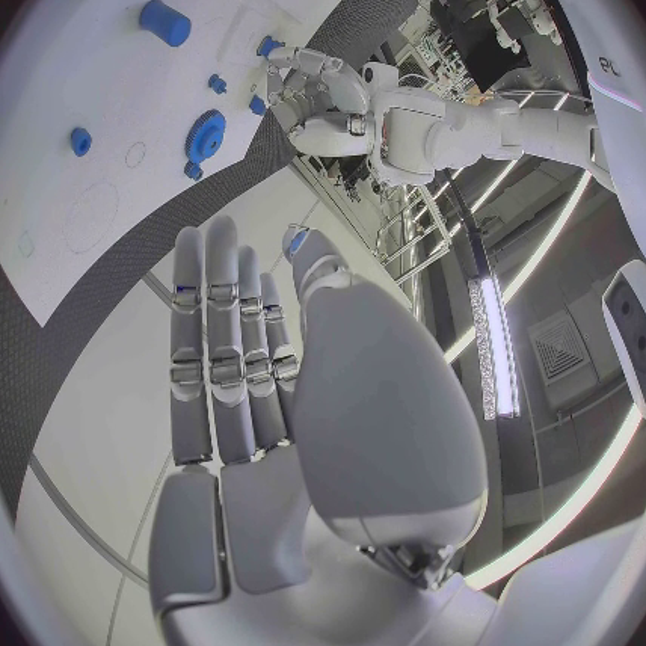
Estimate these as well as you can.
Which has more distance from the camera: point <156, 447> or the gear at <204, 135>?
point <156, 447>
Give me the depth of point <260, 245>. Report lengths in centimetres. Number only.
113.4
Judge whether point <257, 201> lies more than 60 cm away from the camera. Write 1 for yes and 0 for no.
1
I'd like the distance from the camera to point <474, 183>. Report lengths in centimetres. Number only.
267.1
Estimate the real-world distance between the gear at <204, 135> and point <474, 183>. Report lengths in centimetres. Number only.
415.2
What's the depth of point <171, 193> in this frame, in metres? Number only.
0.220
